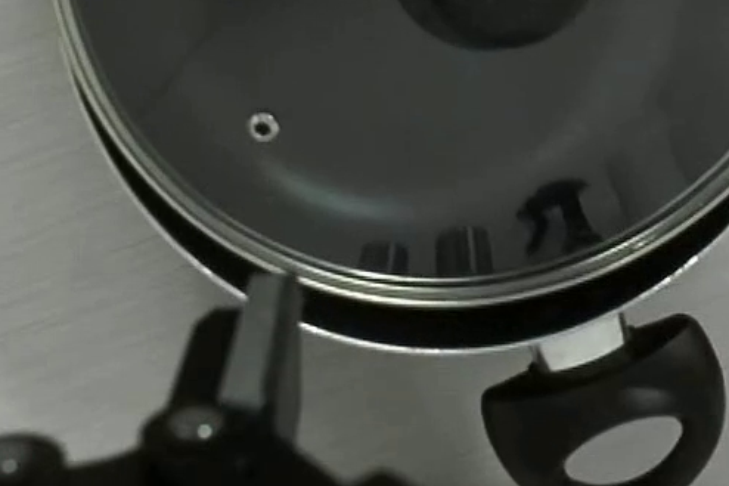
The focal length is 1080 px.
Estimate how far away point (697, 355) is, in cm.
38.1
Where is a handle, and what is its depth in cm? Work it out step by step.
Position in the image: (546, 409)
Edges: (504, 465), (724, 391)
Apparent size = √((724 − 504)² + (465 − 391)²) = 232 px
True size ≈ 8.4 cm
Distance from the camera = focal length × true size / apparent size = 1080 × 8.4 / 232 = 39.1 cm
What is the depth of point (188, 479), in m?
0.107
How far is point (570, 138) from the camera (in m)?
0.341
